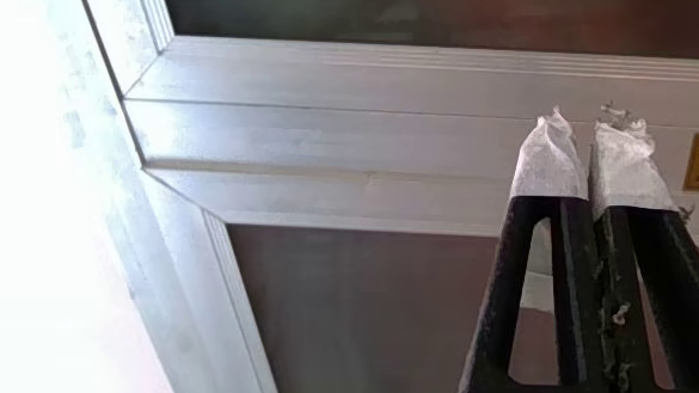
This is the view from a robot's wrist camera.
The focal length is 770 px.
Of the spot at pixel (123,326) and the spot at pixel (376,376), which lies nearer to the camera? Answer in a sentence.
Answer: Of the spot at pixel (123,326) and the spot at pixel (376,376), nearest the camera position is the spot at pixel (376,376).
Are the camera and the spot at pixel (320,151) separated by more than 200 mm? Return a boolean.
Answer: true
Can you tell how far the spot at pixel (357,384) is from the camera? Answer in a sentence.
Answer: The photo places the spot at pixel (357,384) at a depth of 487 mm.
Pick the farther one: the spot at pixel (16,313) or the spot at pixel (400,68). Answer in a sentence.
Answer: In this photo, of the spot at pixel (16,313) and the spot at pixel (400,68), the more distant one is the spot at pixel (16,313).
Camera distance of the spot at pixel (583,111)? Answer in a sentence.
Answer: By my estimate, the spot at pixel (583,111) is 323 mm from the camera.
